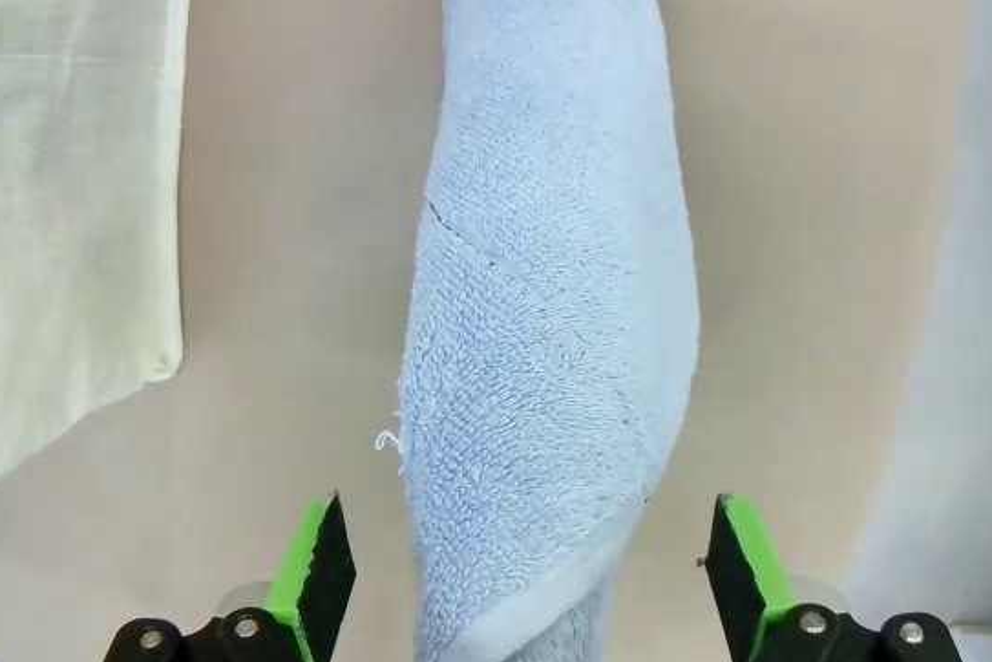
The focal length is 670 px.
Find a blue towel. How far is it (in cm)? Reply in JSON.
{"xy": [554, 331], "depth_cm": 12.8}
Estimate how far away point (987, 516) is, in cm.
128.6
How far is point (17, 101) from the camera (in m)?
0.156
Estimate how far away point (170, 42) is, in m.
0.231
